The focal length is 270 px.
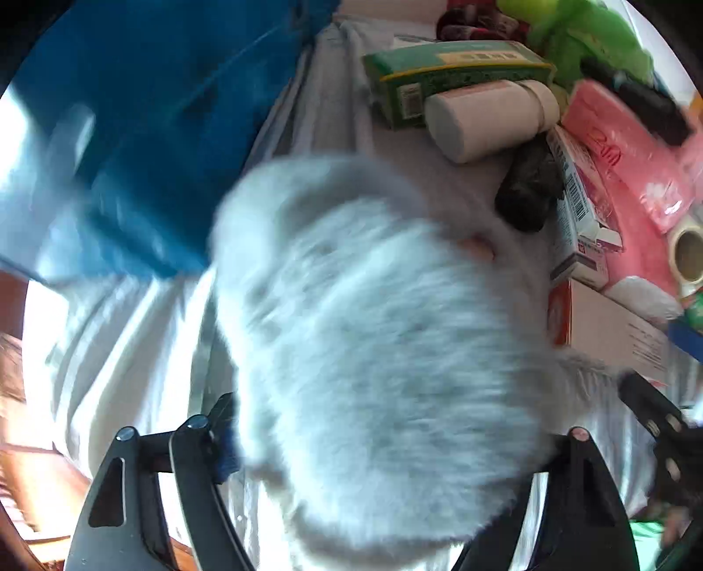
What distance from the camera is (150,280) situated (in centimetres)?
12.6

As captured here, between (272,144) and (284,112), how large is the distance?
0.042m

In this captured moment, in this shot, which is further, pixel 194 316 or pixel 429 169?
pixel 429 169

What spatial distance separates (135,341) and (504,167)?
0.812 feet

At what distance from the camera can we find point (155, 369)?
0.365 ft

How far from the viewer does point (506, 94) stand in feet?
0.327

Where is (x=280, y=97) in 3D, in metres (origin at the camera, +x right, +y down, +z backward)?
(-0.056, -0.164, -0.174)

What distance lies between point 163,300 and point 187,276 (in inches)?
0.78

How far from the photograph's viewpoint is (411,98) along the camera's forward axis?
135 mm

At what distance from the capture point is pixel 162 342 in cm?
11.6

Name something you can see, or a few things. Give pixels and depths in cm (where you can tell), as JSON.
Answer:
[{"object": "fluffy grey plush toy", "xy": [374, 330]}, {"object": "green box", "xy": [452, 74], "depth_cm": 11.2}, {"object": "white bottle", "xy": [488, 118], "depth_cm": 11.1}, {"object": "green plush", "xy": [579, 39]}, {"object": "blue container", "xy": [154, 131]}]

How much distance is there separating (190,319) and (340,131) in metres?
0.148

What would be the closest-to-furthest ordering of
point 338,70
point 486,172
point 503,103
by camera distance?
1. point 503,103
2. point 486,172
3. point 338,70

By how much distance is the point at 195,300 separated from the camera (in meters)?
0.120

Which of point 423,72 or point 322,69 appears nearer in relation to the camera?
point 423,72

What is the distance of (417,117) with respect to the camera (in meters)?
0.150

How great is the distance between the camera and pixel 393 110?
5.72 inches

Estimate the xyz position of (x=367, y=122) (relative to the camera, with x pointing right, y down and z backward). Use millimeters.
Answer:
(13, -119, -159)
